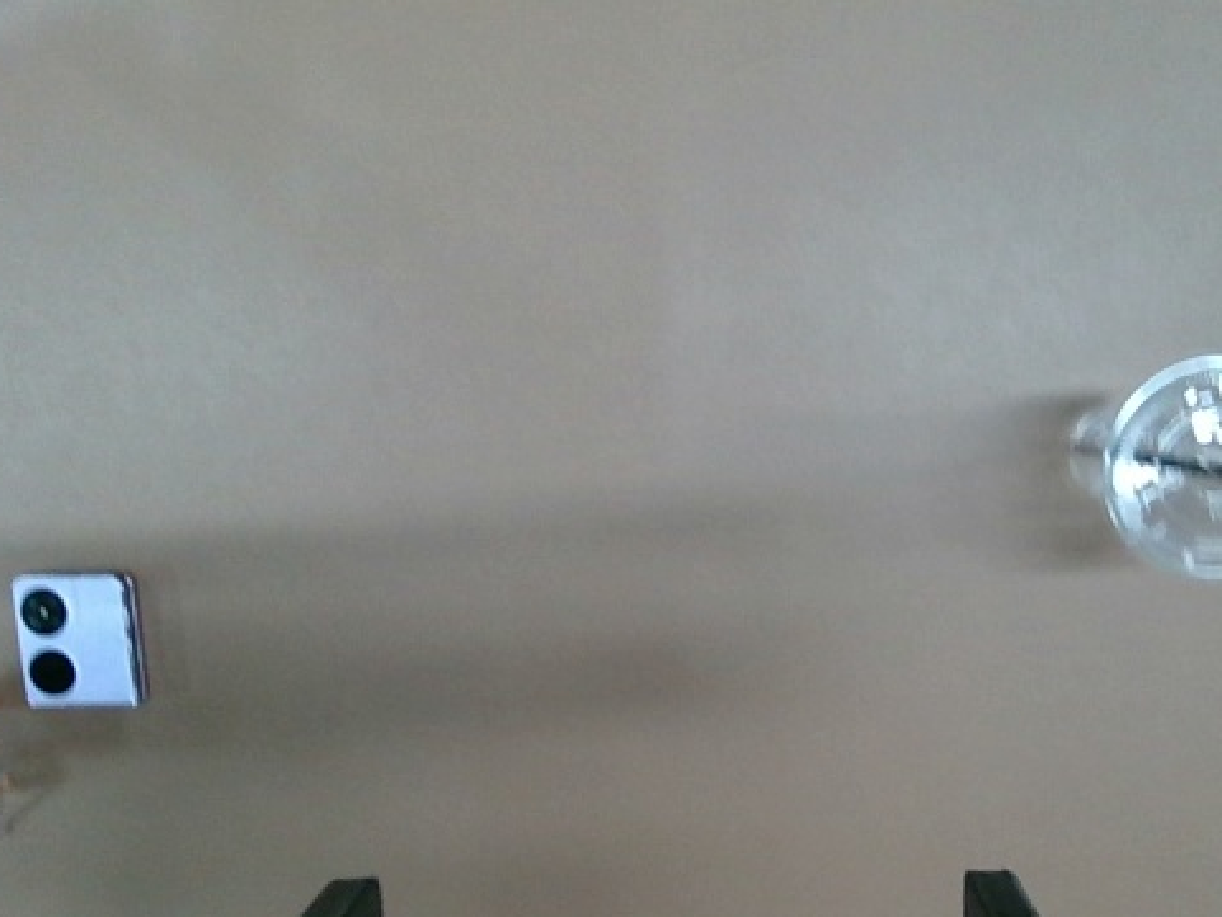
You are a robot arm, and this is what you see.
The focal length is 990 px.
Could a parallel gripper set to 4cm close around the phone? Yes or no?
No.
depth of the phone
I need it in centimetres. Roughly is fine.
About 62cm.
